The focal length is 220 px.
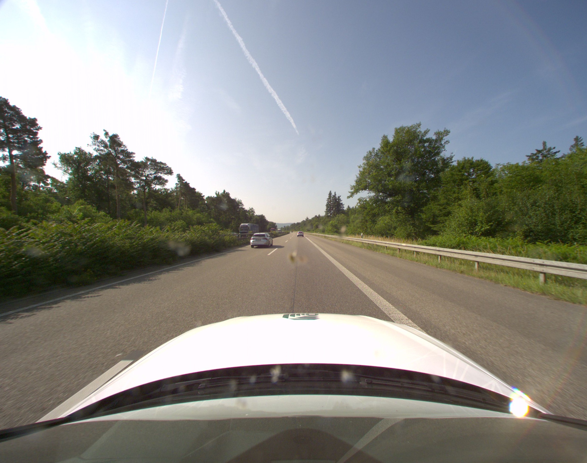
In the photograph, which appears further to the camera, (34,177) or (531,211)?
(34,177)

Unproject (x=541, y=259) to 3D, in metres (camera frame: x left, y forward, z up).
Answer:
(-6.84, 6.16, -0.82)

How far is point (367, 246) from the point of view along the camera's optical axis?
18.0 meters

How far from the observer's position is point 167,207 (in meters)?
75.3

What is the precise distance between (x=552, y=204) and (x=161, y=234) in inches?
818

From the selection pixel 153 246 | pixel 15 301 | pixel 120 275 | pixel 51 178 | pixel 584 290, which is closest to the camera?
pixel 584 290

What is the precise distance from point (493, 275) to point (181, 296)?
8.76 metres

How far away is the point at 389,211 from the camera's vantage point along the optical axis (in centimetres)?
3191

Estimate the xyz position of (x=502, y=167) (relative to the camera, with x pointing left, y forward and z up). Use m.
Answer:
(-24.75, 26.53, 7.50)

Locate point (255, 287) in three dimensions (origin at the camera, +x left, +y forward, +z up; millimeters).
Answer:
(1176, 6136, -1566)

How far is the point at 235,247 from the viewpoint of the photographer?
22.4 meters

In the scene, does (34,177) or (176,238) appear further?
(34,177)

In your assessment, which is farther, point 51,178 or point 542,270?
point 51,178

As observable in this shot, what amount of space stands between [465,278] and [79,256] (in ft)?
39.2

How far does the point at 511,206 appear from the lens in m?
12.0

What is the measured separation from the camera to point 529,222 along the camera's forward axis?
13084 mm

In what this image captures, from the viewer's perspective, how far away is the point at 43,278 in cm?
575

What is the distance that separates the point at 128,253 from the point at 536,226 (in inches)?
814

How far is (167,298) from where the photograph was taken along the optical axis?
5.21 metres

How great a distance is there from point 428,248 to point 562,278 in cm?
472

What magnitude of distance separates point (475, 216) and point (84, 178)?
70.7 meters

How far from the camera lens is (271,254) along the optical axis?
48.5ft

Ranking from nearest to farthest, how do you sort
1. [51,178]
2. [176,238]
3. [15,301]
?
[15,301] → [176,238] → [51,178]
